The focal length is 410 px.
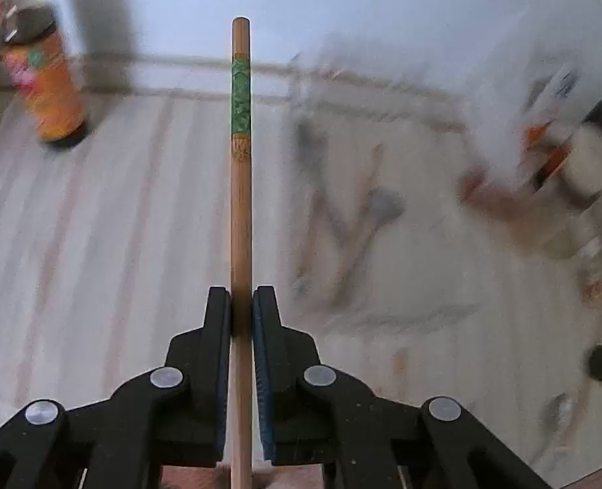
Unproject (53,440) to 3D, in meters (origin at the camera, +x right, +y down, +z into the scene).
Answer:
(-0.038, 0.034, 0.052)

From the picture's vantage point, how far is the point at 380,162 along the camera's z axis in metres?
0.47

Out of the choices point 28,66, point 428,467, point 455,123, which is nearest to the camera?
point 428,467

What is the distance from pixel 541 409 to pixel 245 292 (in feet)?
1.41

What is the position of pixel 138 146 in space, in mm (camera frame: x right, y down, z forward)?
(-179, -108, 415)

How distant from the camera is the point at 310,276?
15.37 inches

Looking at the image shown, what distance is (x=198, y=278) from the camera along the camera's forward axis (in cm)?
36.7

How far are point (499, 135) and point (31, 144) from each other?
21.04 inches

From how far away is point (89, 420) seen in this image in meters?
0.06

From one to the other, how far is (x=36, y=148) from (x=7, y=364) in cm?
25.1

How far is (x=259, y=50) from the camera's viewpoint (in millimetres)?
419

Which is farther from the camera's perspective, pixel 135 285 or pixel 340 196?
pixel 340 196

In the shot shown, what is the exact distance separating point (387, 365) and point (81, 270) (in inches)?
11.90

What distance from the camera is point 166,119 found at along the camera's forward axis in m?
0.44

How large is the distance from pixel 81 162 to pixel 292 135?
244 millimetres

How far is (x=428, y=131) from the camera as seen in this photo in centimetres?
50.7

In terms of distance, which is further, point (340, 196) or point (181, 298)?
point (340, 196)

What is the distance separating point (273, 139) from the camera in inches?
17.76

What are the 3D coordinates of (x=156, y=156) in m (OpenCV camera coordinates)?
(-0.156, -0.095, 0.413)

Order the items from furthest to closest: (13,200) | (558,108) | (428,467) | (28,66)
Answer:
1. (558,108)
2. (13,200)
3. (28,66)
4. (428,467)

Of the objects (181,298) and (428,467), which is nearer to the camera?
(428,467)

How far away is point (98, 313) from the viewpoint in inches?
13.06

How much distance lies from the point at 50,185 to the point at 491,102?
1.585ft
